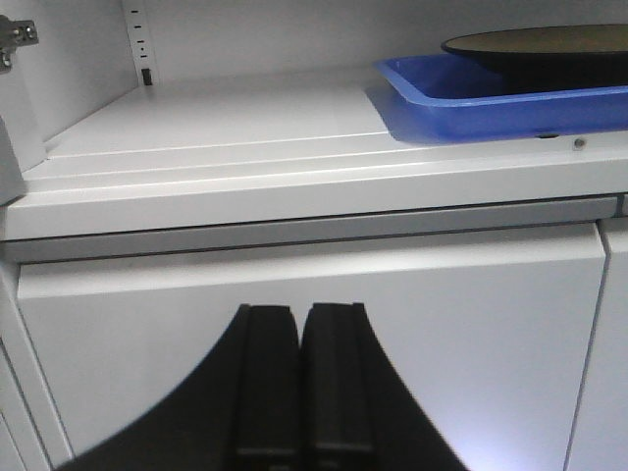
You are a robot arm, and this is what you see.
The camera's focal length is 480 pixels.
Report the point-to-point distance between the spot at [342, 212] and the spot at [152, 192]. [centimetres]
12.8
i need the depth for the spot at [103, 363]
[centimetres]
37.9
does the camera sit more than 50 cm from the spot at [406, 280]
no
